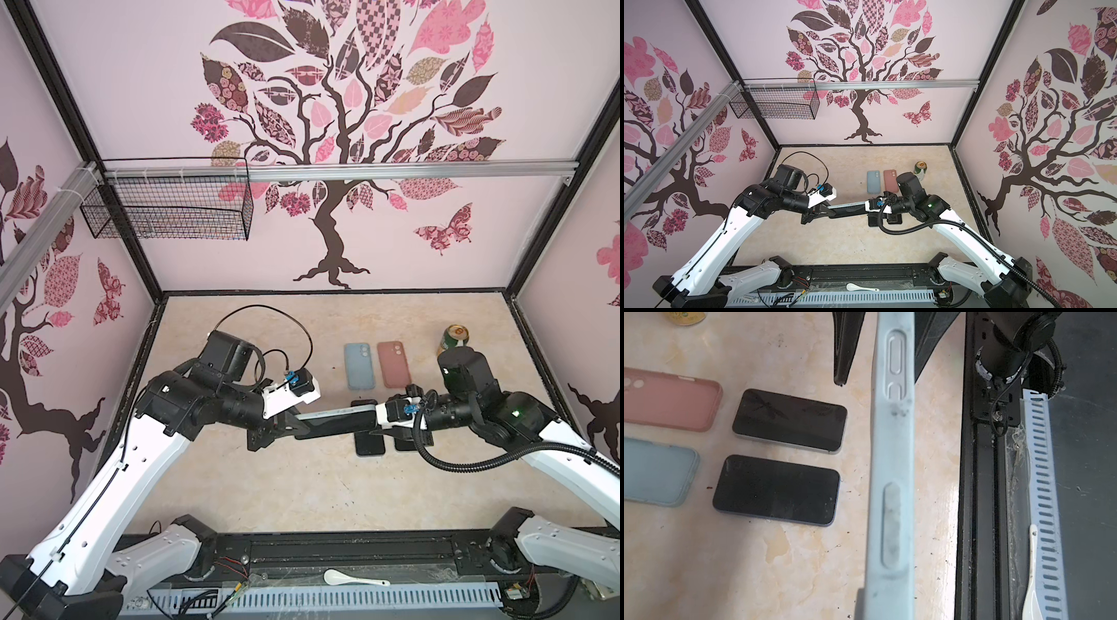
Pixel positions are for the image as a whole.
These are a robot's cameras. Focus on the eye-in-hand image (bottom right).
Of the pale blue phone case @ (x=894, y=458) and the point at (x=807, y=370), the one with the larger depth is the point at (x=807, y=370).
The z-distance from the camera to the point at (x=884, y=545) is 67 mm.
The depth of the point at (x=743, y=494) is 385 mm.
